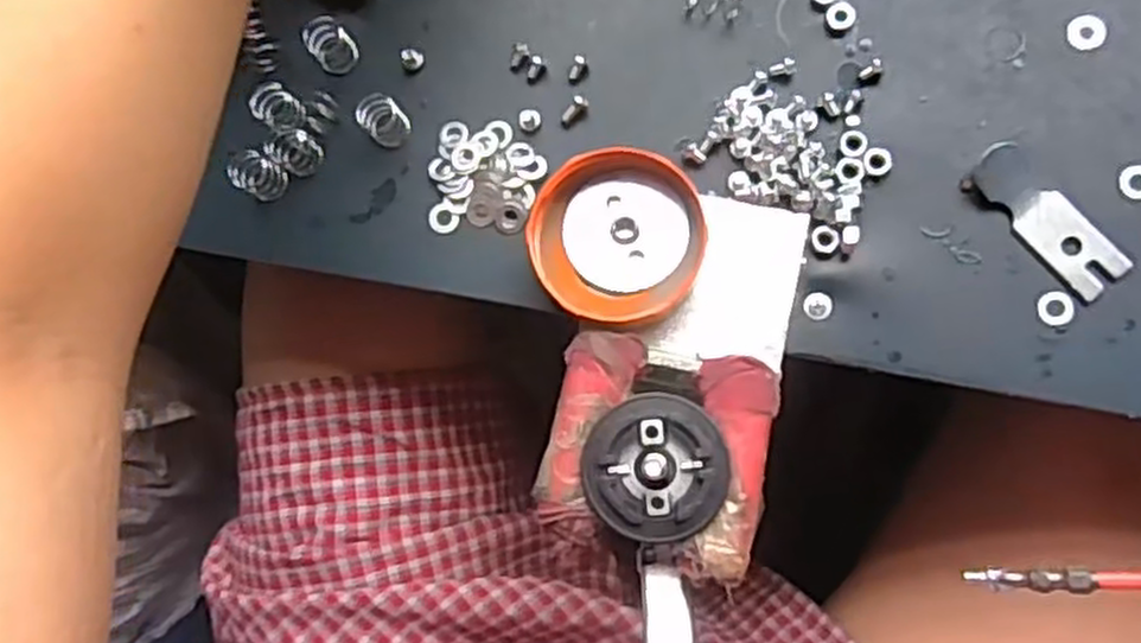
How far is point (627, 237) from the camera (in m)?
0.33
